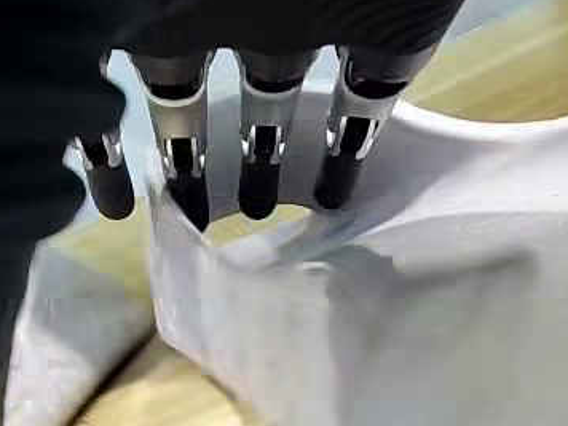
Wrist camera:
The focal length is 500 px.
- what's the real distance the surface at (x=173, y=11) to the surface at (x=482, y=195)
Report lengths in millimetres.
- 119 mm
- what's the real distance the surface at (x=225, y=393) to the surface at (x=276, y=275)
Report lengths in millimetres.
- 47 mm
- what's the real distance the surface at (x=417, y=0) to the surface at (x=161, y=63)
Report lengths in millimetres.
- 57 mm
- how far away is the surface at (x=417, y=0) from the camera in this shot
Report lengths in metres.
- 0.083 m
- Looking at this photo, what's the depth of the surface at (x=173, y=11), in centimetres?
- 7.1 cm
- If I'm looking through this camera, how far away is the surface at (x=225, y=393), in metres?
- 0.152 m
